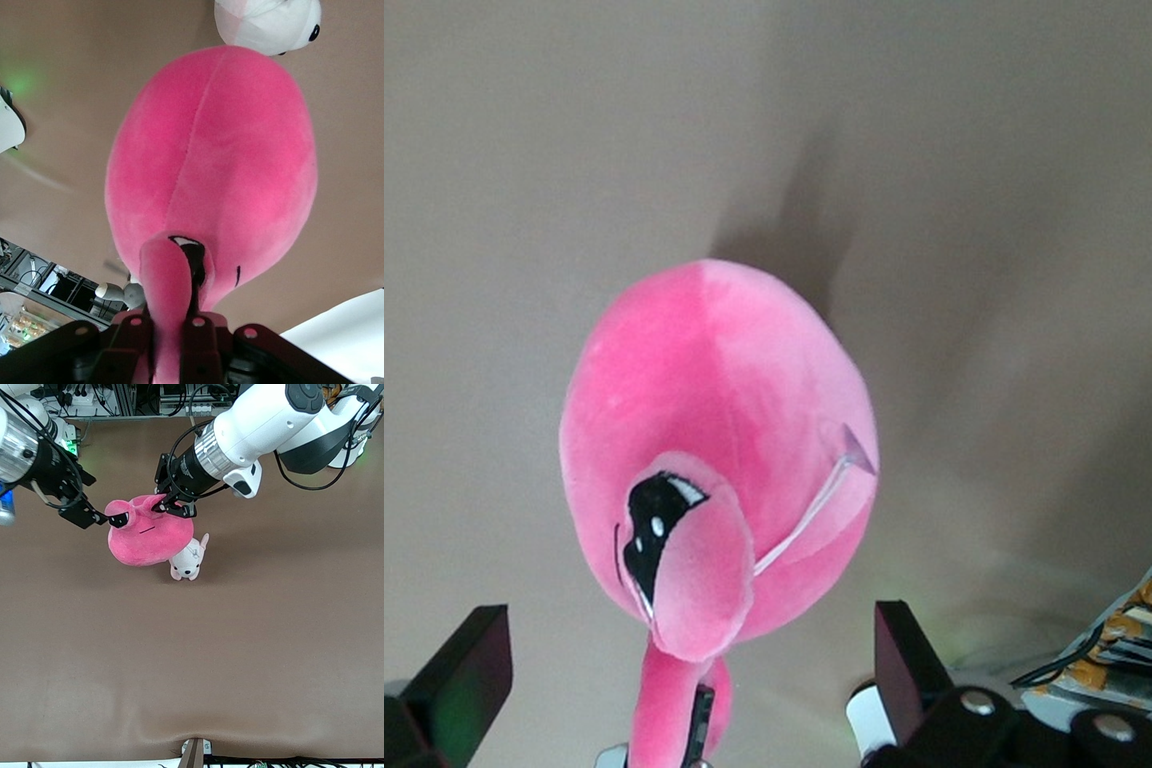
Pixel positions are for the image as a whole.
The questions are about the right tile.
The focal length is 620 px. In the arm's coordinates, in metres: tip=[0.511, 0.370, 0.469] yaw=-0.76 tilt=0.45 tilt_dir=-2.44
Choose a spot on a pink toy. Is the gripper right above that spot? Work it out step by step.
Pink toy: at (716, 416)
Spot straight below the gripper: (703, 521)
Gap right in the image ≈ 0.001 m
Gap up in the image ≈ 0.008 m
Image right, in the arm's axes = (cos(yaw), sin(yaw)) = (cos(-0.76), sin(-0.76)) = (0.725, -0.689)
Image up, in the arm's axes = (-sin(yaw), cos(yaw)) = (0.689, 0.725)
Move = gap right * image right + gap up * image up = 0.001 * (0.725, -0.689) + 0.008 * (0.689, 0.725) = (0.006, 0.005) m
Target = tip + move = (0.511, 0.370) + (0.006, 0.005) = (0.517, 0.375) m
Distance to move = sqrt(0.006^2 + 0.005^2) = 0.008 m
Lined up (within 0.02 m)? 0.008 < 0.02, so yes
